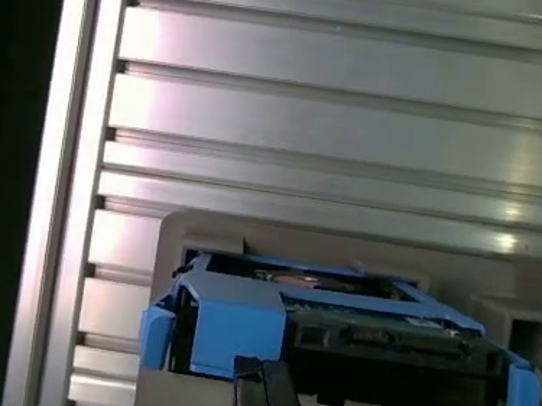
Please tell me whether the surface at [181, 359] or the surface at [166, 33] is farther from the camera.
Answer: surface at [166, 33]
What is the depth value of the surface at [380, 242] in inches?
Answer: 13.2
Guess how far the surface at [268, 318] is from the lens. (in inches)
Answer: 6.8
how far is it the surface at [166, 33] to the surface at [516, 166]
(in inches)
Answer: 8.5
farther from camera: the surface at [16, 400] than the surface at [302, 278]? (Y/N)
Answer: Y
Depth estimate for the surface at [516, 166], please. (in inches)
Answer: 13.2
